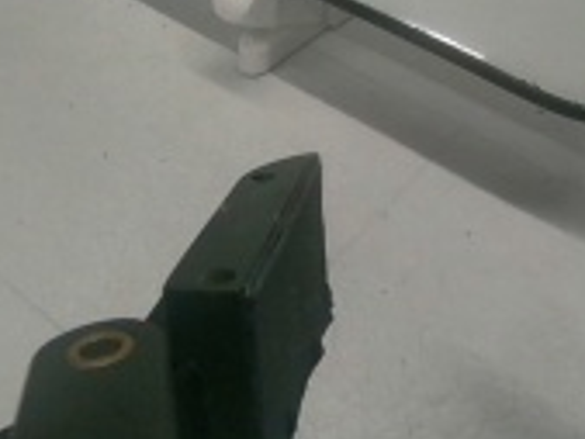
Guess how far the spot at (309, 267) is from the lens. I need it in millimetres. Leave out the unit.
91
Checking: how far is the spot at (396, 330) from my camera right now, in millimetres? Leave out the unit.
152
In three-dimensional space, how far apart are the spot at (358, 381) and the spot at (396, 216), in millimetres? Leave out the unit.
40
Depth check: which is nearer the camera, the spot at (358, 381) or the spot at (171, 143)?
spot at (358, 381)
Is it more than 300 mm from the camera to the spot at (420, 181)? Yes or no?
no
Please report the distance between the lens and the spot at (517, 274). I need it in millimetres. Leave out the unit.
156
Quick one: depth of the spot at (396, 216), in millimetres? Leave out the unit.
169
